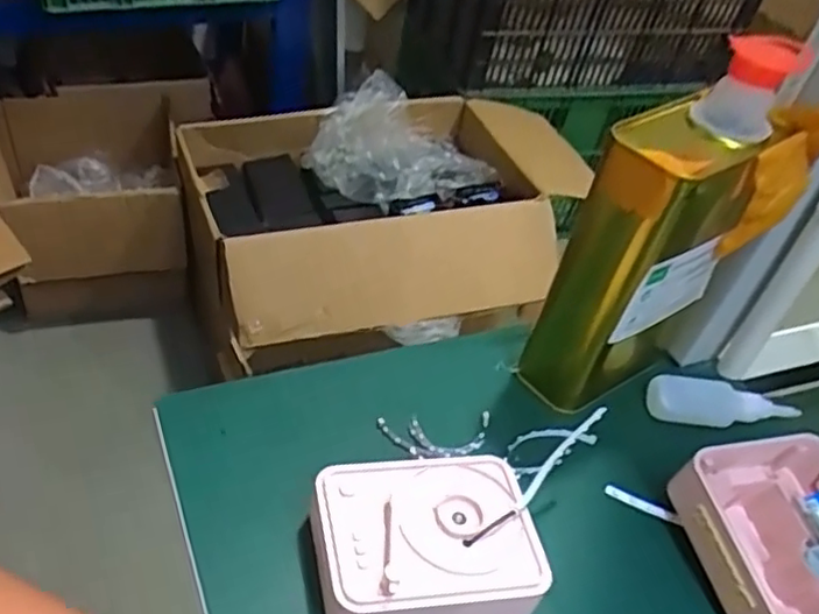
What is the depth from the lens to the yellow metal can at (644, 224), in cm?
49.1
